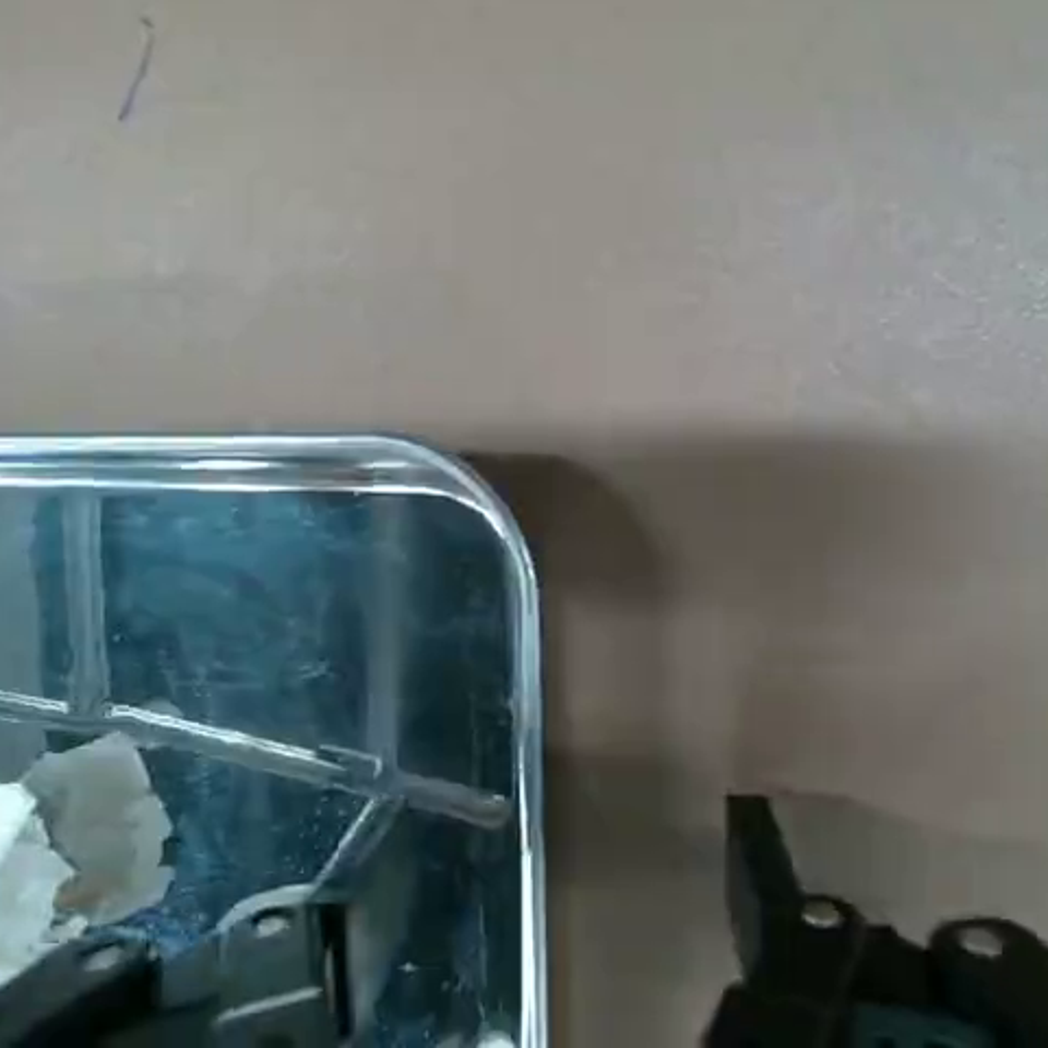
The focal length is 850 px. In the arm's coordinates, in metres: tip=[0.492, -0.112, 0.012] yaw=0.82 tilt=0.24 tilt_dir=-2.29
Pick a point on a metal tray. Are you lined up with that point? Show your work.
Metal tray: pixel (300, 612)
Spot straight below the gripper: (585, 806)
Error right in the picture ≈ -0.055 m
Error up in the picture ≈ 0.037 m
Picture right, in the arm's axes = (cos(yaw), sin(yaw)) = (cos(0.82), sin(0.82)) = (0.682, 0.731)
Picture up, in the arm's axes = (-sin(yaw), cos(yaw)) = (-0.731, 0.682)
Move = error right · picture right + error up · picture up = -0.055 · (0.682, 0.731) + 0.037 · (-0.731, 0.682) = (-0.065, -0.015) m
New position = tip + move = (0.492, -0.112) + (-0.065, -0.015) = (0.427, -0.127) m
Distance to move = √((-0.065)² + (-0.015)²) = 0.067 m
Lined up (within 0.02 m)? 0.067 ≥ 0.02, so no
